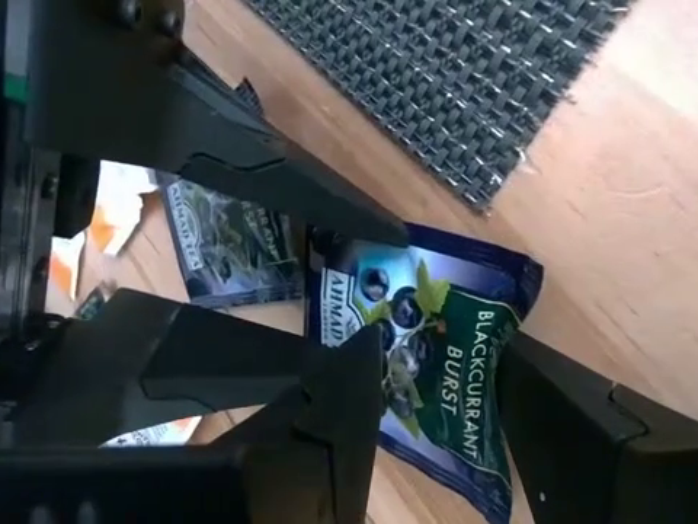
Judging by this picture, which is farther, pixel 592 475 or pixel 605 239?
pixel 605 239

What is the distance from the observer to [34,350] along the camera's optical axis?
12.6cm

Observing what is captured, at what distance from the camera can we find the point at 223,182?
117mm

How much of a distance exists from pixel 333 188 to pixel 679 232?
90 mm

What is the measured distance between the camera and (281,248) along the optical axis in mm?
154

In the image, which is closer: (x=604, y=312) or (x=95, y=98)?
(x=95, y=98)

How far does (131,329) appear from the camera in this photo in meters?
0.130

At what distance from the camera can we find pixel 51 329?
0.130 metres

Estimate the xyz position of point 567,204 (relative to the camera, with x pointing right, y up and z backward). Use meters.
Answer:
(0.062, 0.016, -0.129)

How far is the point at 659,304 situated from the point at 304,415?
4.14 inches

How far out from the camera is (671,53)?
10.9 cm

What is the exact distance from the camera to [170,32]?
11.1cm

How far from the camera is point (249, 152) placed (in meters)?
0.113

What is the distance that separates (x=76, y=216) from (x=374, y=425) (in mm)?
103

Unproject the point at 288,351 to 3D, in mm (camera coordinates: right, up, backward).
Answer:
(-15, -23, -126)

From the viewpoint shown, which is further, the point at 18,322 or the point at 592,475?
the point at 18,322

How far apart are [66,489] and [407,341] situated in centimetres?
8.8
